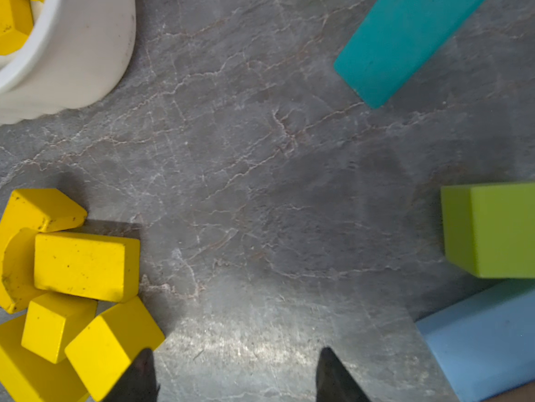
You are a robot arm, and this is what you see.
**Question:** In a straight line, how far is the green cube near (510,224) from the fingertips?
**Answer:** Around 4.1 inches

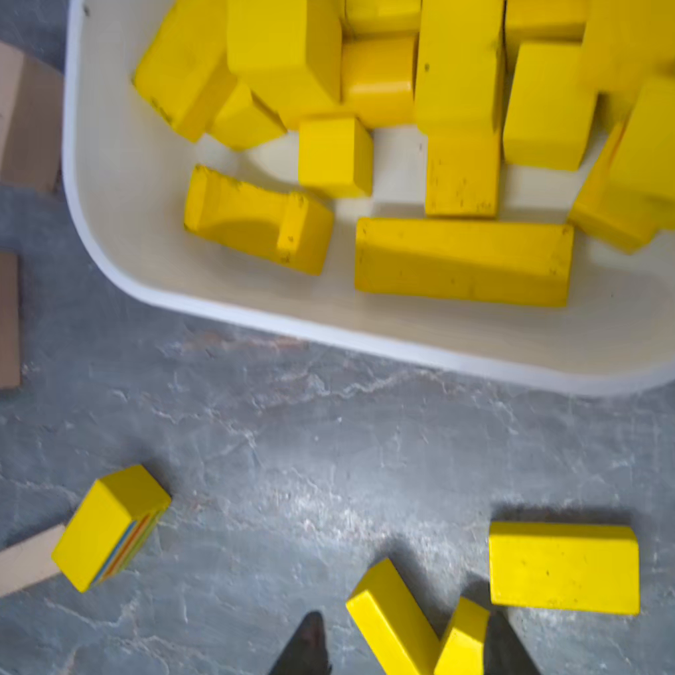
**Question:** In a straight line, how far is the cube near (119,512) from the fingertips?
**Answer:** Around 7.7 inches

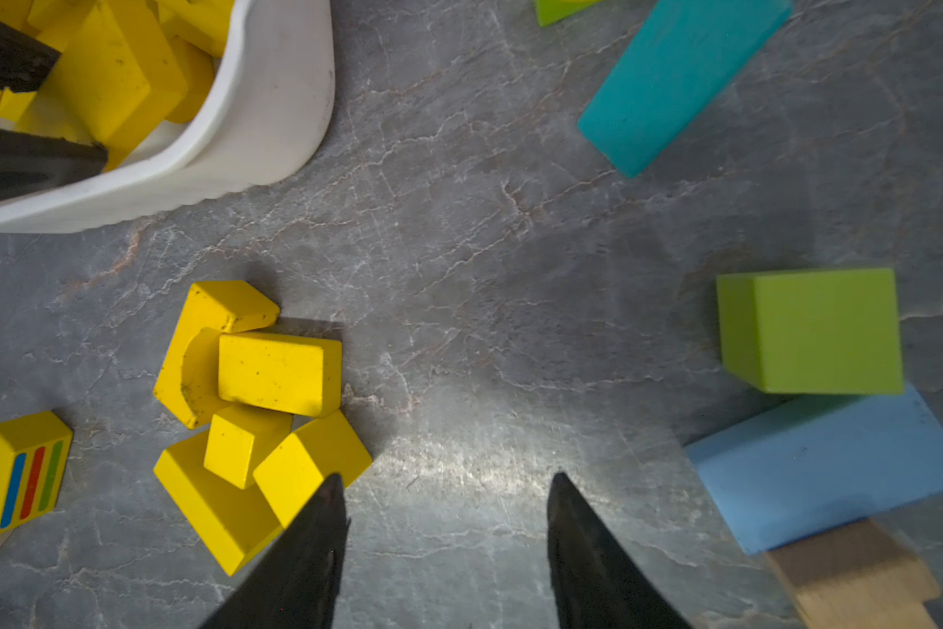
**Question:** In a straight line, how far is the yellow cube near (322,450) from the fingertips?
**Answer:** Around 3.1 inches

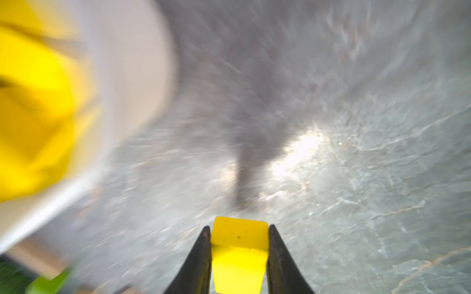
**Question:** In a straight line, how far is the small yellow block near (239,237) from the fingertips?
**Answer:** Around 0.6 inches

